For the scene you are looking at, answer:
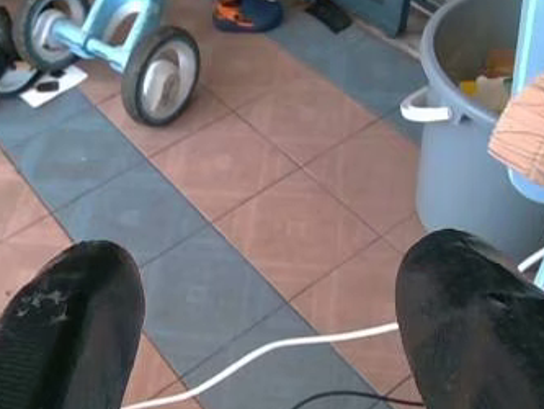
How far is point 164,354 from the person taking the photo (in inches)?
35.38

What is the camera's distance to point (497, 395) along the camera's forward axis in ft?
0.236

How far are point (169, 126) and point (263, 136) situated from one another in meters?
0.170

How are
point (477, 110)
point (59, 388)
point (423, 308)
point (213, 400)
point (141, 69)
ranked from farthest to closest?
point (141, 69) → point (213, 400) → point (477, 110) → point (423, 308) → point (59, 388)

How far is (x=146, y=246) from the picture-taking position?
1.011m

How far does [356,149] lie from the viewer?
1.118 m

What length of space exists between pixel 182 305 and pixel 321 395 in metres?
0.238

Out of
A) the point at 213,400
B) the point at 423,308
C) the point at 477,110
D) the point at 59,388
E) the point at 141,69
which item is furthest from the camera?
the point at 141,69

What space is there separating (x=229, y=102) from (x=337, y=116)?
19.5 centimetres

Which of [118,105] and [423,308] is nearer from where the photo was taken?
[423,308]

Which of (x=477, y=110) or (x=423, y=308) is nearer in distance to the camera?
(x=423, y=308)

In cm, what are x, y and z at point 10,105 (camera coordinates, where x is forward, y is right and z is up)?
(121.2, -49.1, 18.5)

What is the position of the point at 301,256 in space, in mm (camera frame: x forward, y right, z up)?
(994, 42, -78)

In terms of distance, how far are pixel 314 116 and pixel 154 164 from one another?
0.291 meters

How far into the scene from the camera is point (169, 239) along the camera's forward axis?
101.7 centimetres

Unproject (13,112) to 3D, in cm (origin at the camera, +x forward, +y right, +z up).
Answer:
(119.9, -48.0, 17.1)

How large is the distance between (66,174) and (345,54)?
0.562 meters

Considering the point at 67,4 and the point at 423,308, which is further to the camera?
the point at 67,4

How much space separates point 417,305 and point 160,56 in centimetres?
104.0

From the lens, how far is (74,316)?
70mm

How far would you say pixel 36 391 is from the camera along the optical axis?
6.0cm

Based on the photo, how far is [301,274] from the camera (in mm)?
974

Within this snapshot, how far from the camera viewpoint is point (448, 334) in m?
0.085
